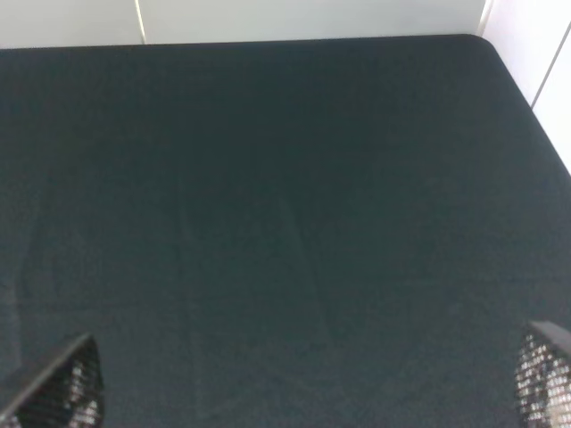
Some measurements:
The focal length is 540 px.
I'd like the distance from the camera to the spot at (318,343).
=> 395 mm
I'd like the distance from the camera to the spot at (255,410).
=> 361 mm
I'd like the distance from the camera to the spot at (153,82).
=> 596 mm
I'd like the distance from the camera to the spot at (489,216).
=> 486 mm
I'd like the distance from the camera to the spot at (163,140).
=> 534 mm
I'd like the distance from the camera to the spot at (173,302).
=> 413 mm
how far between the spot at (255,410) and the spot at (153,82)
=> 382 mm
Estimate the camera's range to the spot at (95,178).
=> 496 mm
